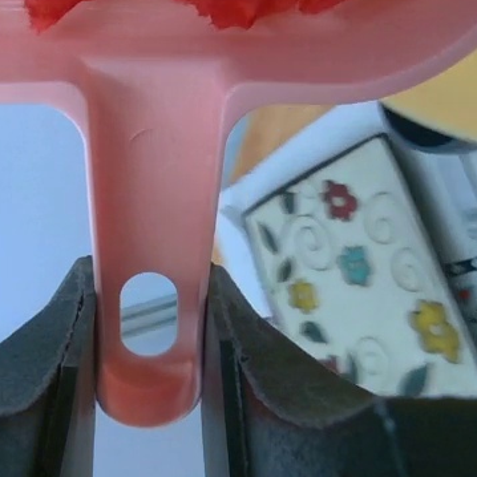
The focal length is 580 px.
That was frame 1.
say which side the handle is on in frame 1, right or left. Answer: left
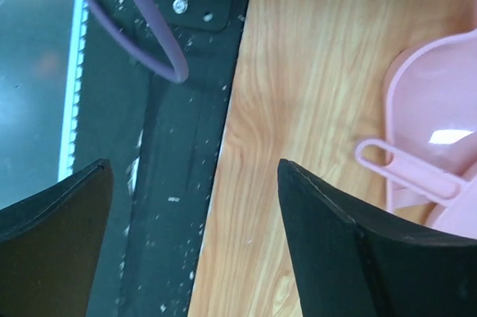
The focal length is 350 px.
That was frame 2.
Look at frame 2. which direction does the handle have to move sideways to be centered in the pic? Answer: left
